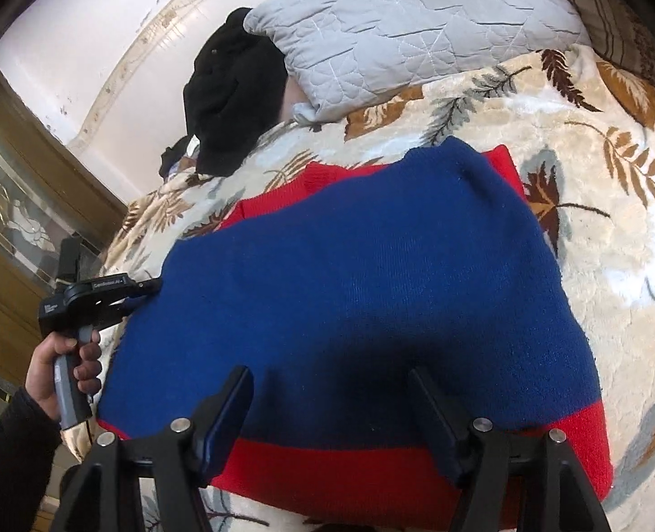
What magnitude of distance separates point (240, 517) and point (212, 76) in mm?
803

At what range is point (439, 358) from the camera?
110 millimetres

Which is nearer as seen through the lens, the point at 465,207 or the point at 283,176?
the point at 465,207

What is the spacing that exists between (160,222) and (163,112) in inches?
24.78

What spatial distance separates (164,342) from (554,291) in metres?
0.283

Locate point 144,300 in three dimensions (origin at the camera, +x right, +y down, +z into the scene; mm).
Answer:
(-226, 37, 287)

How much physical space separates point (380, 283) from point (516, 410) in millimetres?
95

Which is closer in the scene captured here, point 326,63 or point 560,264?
point 560,264

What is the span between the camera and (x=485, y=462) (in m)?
0.049

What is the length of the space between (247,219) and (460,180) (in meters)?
0.216

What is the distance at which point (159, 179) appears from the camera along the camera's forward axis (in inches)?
43.76

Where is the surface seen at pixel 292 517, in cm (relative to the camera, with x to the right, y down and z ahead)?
(-1.8, 13.0, 10.0)

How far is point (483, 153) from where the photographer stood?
0.590ft

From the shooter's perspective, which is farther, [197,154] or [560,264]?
[197,154]

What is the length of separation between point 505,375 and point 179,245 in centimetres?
37.3

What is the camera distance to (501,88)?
0.242 m

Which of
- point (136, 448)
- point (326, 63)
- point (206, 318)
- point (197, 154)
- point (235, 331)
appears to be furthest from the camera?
point (197, 154)

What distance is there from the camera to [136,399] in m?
0.188

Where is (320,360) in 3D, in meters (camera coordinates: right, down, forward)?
(-0.003, 0.048, 0.136)

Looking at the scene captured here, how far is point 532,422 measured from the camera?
71mm

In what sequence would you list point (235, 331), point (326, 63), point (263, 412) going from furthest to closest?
1. point (326, 63)
2. point (235, 331)
3. point (263, 412)

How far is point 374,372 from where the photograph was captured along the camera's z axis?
0.121 m

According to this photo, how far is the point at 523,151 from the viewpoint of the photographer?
0.601ft
